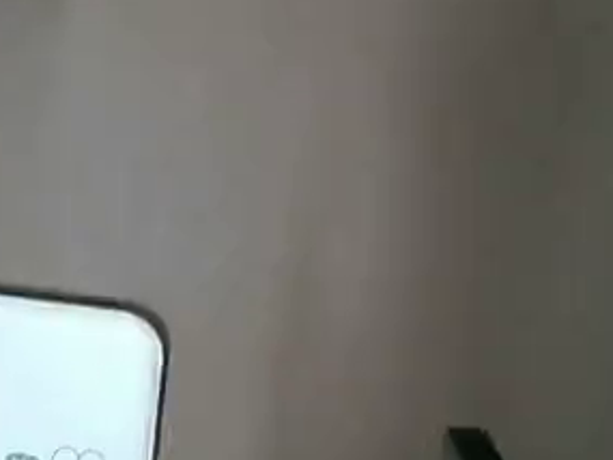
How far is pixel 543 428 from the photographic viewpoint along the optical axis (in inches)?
25.79

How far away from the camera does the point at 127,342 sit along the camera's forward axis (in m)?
0.63

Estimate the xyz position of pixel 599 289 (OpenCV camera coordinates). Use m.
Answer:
(0.212, 0.042, 0.629)

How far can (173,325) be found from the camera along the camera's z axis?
63.0 cm

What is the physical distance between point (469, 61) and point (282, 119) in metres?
0.14

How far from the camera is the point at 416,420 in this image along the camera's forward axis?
2.138 ft

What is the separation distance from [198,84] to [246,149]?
57 mm

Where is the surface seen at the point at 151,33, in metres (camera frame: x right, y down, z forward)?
(-0.110, -0.139, 0.577)

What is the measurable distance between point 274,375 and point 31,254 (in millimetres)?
204

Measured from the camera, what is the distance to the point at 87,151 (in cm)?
59.7

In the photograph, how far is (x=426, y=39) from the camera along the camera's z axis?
583 millimetres

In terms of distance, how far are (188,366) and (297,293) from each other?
0.10 metres

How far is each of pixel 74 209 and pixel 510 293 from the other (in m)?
0.33

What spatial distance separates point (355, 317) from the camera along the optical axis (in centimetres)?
63.1

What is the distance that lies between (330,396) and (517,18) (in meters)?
0.31

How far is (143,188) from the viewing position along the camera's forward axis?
0.60m

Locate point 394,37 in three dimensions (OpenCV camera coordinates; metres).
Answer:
(0.061, -0.135, 0.582)

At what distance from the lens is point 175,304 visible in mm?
626
